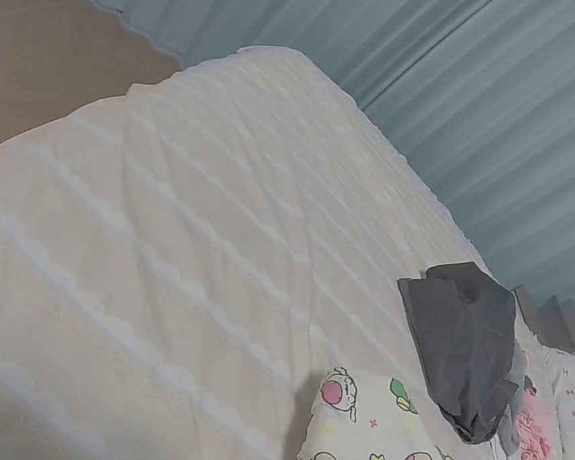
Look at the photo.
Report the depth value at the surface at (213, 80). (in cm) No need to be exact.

61 centimetres

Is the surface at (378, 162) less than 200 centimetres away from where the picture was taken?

yes

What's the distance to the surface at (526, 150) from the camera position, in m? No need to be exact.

1.40 metres

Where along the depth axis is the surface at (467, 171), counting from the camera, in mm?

1522 millimetres

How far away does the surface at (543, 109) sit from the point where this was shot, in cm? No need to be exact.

130 centimetres

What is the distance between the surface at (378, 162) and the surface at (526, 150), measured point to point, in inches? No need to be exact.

36 inches

